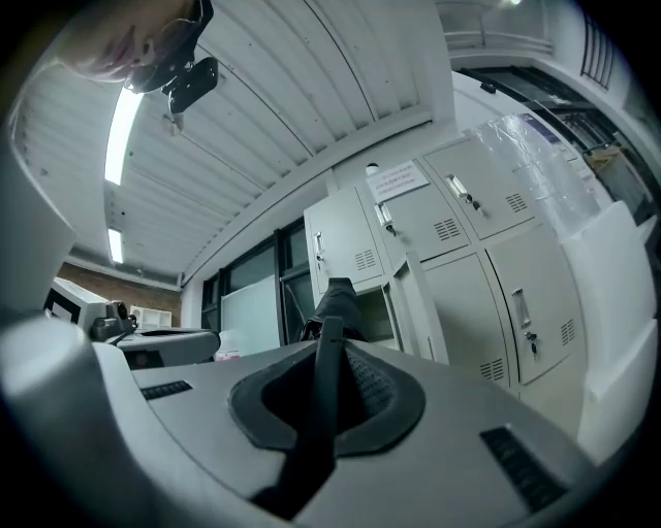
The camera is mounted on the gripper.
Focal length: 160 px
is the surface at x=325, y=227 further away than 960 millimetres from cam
No.

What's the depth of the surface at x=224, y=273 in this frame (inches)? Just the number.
105.1

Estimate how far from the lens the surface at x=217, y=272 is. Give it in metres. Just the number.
2.786

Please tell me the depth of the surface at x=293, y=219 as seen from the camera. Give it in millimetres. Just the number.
1891

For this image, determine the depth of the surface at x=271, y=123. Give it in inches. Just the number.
41.3

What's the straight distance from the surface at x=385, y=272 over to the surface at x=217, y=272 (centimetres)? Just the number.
343.0

